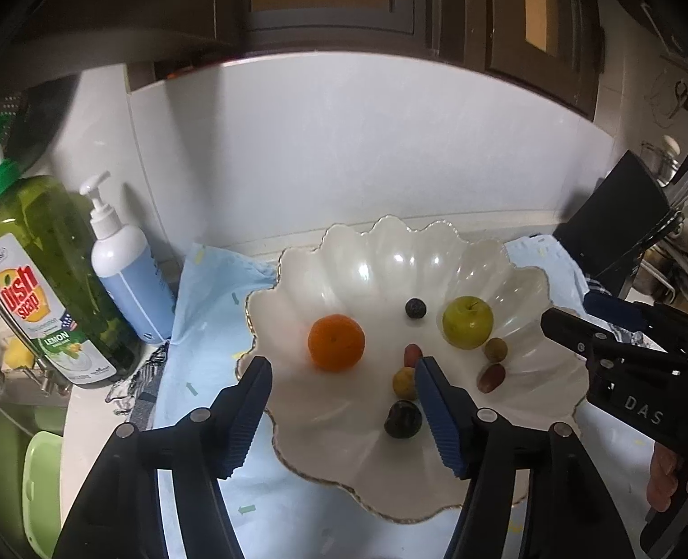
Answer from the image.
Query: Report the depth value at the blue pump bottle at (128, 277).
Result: That's 18.4 centimetres.
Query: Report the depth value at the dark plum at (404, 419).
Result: That's 17.4 centimetres.
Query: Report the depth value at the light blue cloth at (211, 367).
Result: That's 23.0 centimetres.
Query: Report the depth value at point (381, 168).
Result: That's 27.3 centimetres.
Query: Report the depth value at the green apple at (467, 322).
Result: That's 21.9 centimetres.
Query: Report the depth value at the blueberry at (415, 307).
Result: That's 26.8 centimetres.
